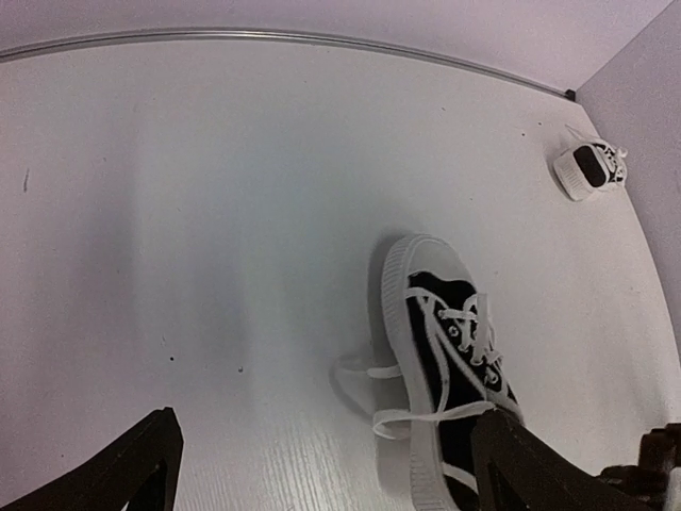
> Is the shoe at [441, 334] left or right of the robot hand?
Right
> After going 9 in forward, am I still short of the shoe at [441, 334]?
No
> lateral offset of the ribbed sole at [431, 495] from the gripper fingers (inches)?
2.8 in to the right
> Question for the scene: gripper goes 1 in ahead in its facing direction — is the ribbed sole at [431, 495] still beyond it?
Yes
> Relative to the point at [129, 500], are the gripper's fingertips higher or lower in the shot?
Higher
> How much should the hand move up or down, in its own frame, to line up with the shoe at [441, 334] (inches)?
3.1 in down
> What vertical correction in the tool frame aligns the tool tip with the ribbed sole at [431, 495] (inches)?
6.3 in down
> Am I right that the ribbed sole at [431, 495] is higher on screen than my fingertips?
No
